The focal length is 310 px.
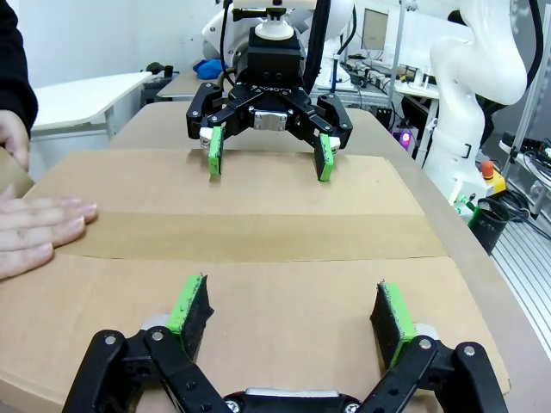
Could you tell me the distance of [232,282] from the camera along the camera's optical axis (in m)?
0.159

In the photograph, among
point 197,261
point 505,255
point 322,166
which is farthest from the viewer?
point 505,255

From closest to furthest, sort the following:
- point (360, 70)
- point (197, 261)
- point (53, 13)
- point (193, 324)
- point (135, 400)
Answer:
1. point (135, 400)
2. point (193, 324)
3. point (197, 261)
4. point (53, 13)
5. point (360, 70)

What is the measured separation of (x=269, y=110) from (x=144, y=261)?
0.185m

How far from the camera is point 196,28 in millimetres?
2513

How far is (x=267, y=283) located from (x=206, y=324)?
4.0 centimetres

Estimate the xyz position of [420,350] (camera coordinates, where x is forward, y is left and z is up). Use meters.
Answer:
(0.088, -0.047, -0.046)

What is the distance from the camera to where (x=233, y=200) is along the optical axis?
22.7 cm

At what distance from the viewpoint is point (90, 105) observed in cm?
79.2

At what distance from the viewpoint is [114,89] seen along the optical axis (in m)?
0.931

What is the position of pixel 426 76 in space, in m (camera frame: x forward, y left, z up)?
(1.558, -0.879, 0.787)

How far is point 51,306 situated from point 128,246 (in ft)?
0.202

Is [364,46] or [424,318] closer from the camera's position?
[424,318]

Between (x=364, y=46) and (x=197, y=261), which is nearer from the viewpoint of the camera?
(x=197, y=261)

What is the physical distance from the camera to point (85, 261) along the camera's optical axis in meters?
0.160

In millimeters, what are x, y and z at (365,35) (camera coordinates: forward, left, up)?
(2021, -673, 1315)

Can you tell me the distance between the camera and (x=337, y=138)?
0.902ft

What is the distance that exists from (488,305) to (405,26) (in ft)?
5.517

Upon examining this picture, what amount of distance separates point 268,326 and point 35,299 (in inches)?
5.06

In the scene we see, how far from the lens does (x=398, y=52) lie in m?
1.409

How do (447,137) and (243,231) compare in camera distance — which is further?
(447,137)

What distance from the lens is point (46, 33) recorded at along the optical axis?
117.0cm

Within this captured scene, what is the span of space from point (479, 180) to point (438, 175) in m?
0.125
